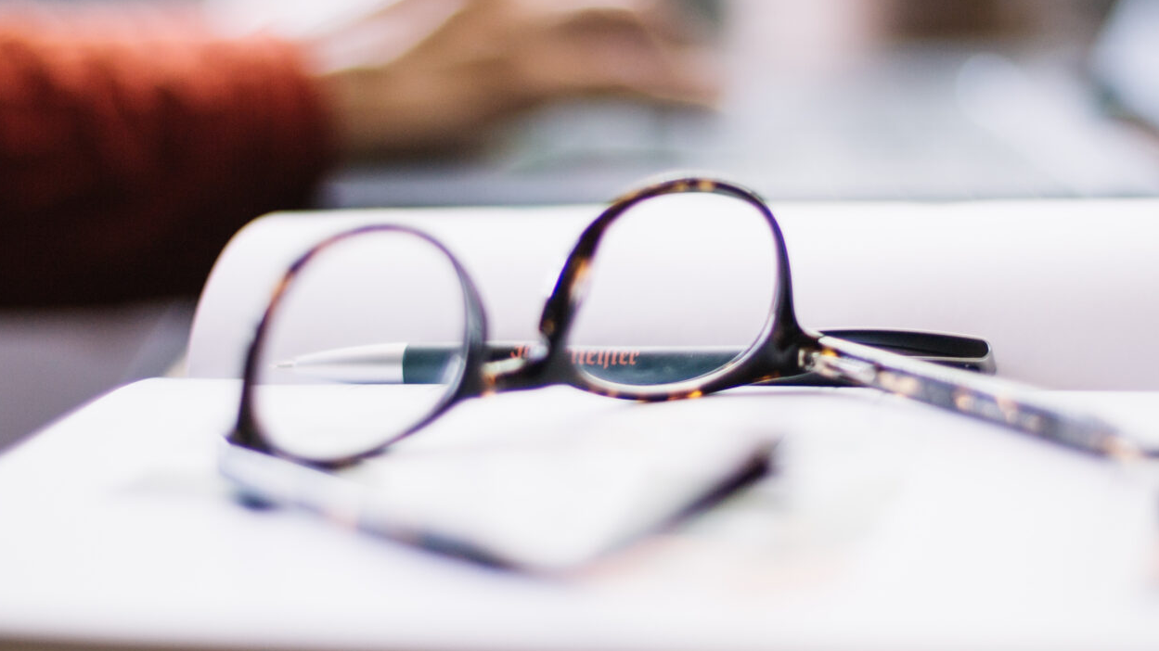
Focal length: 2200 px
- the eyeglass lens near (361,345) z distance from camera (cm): 42.5
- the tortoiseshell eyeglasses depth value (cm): 42.8
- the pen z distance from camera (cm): 40.8
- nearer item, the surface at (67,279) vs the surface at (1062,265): surface at (1062,265)
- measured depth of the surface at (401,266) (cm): 44.1
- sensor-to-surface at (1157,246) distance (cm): 43.1
